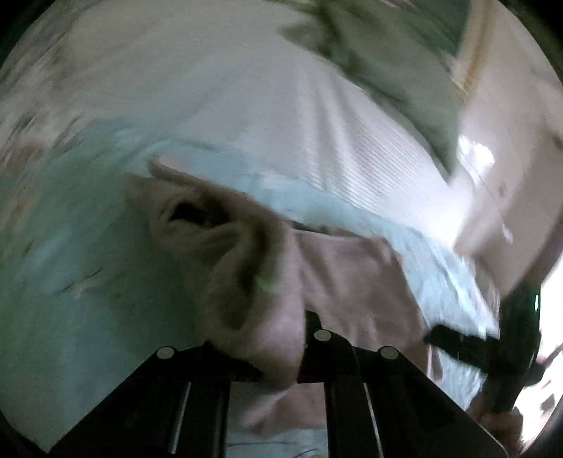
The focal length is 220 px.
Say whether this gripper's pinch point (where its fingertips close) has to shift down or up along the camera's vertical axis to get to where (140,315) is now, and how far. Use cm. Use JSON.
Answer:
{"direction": "down", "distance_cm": 3.7}

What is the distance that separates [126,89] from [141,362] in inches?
18.51

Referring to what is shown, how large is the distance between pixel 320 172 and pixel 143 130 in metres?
0.398

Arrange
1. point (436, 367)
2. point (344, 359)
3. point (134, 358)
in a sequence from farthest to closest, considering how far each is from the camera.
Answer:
point (436, 367) → point (134, 358) → point (344, 359)

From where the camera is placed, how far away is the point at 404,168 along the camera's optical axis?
0.496 metres

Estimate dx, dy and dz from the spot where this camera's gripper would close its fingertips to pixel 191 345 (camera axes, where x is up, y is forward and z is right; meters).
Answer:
(-0.061, 0.038, -0.077)

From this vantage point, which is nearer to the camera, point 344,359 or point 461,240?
point 344,359

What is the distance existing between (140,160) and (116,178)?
6.0cm

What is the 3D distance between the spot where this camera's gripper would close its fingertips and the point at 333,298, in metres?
0.175

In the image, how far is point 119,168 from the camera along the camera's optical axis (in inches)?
10.56

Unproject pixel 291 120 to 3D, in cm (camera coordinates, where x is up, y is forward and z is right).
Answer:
(23.0, 38.6, 2.6)

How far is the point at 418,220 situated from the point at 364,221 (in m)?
0.289

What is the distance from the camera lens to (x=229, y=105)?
1.150 feet

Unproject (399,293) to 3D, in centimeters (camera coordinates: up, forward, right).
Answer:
(-9.6, 32.6, 20.9)

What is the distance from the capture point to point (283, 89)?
0.344 m

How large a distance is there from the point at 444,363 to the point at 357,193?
426 mm

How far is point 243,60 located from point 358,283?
17.15 inches

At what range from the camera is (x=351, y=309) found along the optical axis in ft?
0.912

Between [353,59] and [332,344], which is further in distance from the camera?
[353,59]

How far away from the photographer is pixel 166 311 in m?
0.180

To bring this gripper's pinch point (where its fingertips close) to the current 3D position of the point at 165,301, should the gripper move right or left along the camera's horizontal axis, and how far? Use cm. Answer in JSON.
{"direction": "left", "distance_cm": 11.0}

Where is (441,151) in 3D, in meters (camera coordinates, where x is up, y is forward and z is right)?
(0.259, 0.484, 0.493)

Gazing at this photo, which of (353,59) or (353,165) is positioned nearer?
(353,59)

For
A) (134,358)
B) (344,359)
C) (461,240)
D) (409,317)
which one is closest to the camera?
(344,359)

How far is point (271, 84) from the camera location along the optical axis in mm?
335

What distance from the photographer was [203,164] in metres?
0.355

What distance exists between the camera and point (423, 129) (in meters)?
0.442
